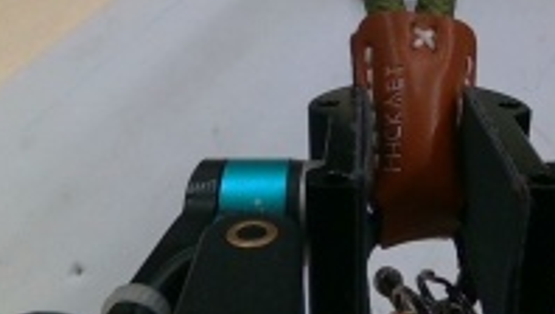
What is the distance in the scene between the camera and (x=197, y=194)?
0.085 meters

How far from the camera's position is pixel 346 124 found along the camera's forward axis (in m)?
0.084

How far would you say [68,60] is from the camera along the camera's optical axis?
310 millimetres

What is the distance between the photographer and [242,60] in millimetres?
314

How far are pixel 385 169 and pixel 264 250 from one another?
2.6 cm

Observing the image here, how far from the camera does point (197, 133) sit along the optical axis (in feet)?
0.972

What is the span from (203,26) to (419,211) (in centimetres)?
25.2

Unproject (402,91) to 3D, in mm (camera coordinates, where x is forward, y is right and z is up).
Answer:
(85, 18, 9)

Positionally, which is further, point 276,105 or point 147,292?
point 276,105

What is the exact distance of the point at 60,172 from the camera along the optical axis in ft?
0.939

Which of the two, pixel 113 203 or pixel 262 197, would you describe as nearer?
pixel 262 197

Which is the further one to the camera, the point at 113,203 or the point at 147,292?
the point at 113,203

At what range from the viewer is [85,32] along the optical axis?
0.316 m

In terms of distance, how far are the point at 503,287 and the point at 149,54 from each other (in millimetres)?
261

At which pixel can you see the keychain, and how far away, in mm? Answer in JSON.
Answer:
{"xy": [407, 133], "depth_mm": 87}

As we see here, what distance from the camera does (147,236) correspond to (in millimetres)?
276

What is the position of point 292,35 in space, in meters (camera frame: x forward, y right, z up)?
(0.322, 0.009, 0.065)
